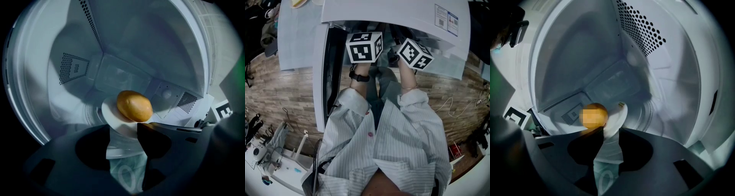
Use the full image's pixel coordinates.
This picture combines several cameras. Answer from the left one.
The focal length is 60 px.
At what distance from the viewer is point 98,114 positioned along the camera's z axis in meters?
0.140

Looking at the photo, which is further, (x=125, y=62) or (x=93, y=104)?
(x=125, y=62)

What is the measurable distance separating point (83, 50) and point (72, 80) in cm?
7.4

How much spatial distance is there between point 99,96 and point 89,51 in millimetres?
158

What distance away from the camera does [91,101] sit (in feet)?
0.556

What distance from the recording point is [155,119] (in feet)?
0.736

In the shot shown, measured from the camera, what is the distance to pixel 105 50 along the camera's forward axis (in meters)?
0.185

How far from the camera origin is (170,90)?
0.633 ft

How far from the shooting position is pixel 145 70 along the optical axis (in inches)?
10.72

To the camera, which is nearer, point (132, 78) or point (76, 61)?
point (76, 61)

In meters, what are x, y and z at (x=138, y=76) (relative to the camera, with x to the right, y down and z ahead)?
(0.085, -0.109, 0.302)

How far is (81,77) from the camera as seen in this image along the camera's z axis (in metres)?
0.155

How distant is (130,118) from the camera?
10.9 cm

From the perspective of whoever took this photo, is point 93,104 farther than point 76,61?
Yes

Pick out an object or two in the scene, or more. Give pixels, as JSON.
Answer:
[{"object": "small white plate", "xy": [109, 114]}]

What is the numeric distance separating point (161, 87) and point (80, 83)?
1.063 feet

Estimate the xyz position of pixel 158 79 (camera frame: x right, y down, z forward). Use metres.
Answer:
(0.185, -0.088, 0.269)

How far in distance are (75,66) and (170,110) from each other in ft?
1.041
